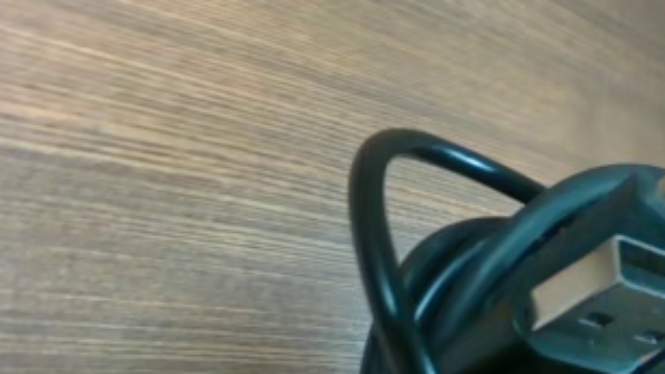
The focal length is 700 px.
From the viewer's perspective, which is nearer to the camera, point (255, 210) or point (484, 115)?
point (255, 210)

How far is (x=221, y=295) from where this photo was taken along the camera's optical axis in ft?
0.843

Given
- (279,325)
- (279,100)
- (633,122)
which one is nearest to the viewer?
(279,325)

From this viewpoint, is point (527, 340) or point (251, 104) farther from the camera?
point (251, 104)

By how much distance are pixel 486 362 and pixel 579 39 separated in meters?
0.370

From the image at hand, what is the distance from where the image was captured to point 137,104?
0.844ft

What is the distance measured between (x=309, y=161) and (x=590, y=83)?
212mm

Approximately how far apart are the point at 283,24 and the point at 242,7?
19 mm

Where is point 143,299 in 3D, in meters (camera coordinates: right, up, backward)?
(-0.064, -0.038, -0.242)

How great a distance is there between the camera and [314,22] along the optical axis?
309 mm

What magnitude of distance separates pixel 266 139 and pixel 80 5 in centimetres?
8.1

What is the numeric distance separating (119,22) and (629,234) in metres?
0.220

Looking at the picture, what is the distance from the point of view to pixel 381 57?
1.071ft

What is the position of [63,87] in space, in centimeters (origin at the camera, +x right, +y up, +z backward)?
(-8.9, 3.3, -24.4)

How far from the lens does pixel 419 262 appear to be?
0.296ft

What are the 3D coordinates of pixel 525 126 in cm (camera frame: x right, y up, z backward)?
(10.4, 3.2, -37.2)

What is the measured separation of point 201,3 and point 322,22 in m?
0.055

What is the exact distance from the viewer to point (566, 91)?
1.307 ft

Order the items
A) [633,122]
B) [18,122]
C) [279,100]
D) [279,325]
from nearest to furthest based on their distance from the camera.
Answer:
[18,122] < [279,325] < [279,100] < [633,122]

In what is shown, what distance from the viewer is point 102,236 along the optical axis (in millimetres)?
239

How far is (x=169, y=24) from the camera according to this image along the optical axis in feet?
0.891

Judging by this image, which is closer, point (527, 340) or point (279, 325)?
point (527, 340)

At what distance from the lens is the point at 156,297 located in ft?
0.801
